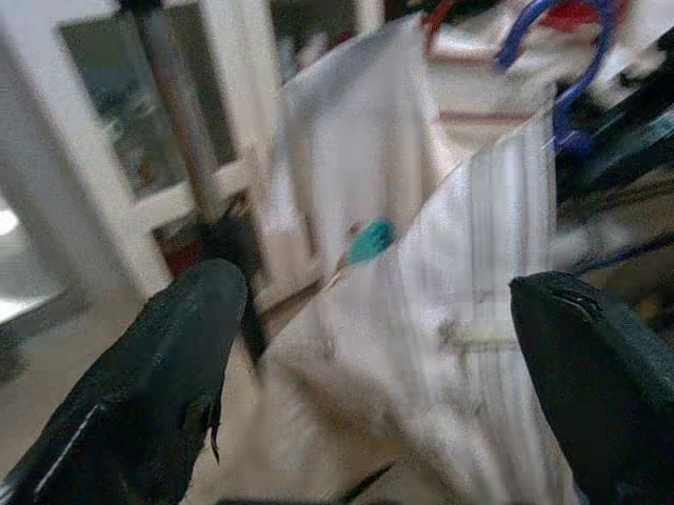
[request] Compute the depth of the point at (258, 31) in camera coordinates.
[reply] It's about 82.9 cm away.
[request] I'd like to know which is nearer the camera: the point at (229, 323) or the point at (249, 28).
[reply] That would be the point at (229, 323).
[request] Which of the point at (439, 112) and the point at (121, 134) is the camera farther from?
[reply] The point at (121, 134), I'd say.
